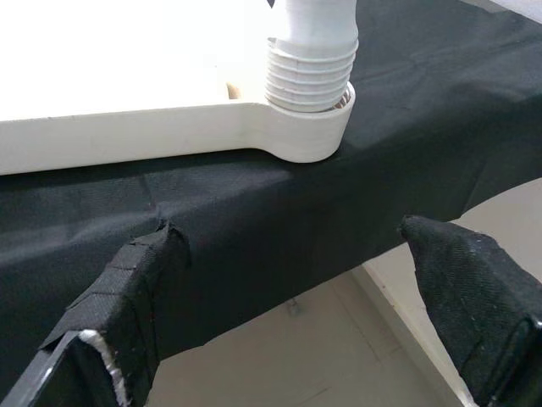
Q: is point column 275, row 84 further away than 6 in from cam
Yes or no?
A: yes
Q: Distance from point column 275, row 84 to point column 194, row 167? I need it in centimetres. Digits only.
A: 7
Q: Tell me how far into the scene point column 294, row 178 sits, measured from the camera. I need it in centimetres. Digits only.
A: 22
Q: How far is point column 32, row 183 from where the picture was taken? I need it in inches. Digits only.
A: 8
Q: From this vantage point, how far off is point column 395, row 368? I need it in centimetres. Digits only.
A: 80
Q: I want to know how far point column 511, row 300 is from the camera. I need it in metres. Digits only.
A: 0.06
